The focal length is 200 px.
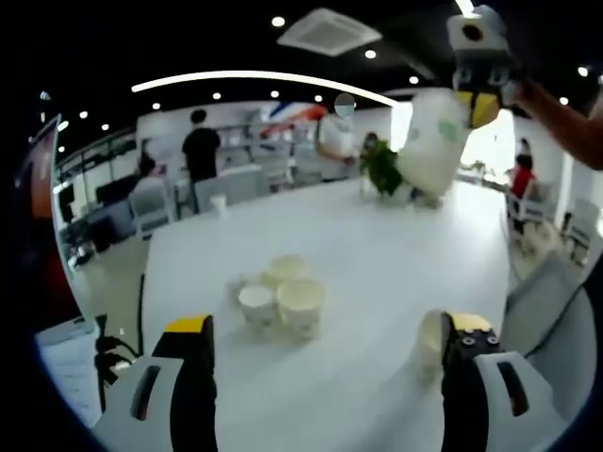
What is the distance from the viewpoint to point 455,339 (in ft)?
0.220

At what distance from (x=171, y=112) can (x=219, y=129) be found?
4.464 feet

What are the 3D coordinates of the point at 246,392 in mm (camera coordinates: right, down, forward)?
(-103, 221, 196)

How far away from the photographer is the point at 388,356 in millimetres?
249

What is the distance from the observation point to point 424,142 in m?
0.135

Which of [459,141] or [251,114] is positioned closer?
[459,141]

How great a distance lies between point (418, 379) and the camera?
20.2 cm

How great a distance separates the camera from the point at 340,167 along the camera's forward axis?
1.711m

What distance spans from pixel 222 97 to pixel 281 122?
5.964 feet

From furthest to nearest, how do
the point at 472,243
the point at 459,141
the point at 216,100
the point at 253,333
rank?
the point at 216,100, the point at 472,243, the point at 253,333, the point at 459,141

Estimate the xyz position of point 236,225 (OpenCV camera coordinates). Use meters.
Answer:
(-0.334, -0.025, 0.748)

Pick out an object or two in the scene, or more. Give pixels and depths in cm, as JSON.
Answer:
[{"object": "white paper cup", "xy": [431, 140], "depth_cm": 13.1}, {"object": "white table", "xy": [362, 240], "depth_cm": 59.9}, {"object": "potted plant", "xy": [381, 169], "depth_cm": 84.7}, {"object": "small cup", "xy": [219, 201], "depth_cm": 83.0}]

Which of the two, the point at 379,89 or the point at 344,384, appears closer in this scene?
the point at 344,384

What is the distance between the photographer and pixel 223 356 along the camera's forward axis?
0.813ft

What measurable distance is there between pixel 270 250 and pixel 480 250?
64.9 cm

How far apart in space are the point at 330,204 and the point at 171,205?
197.4 centimetres

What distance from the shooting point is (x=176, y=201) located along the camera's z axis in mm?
2139

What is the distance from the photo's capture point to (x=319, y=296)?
278 mm
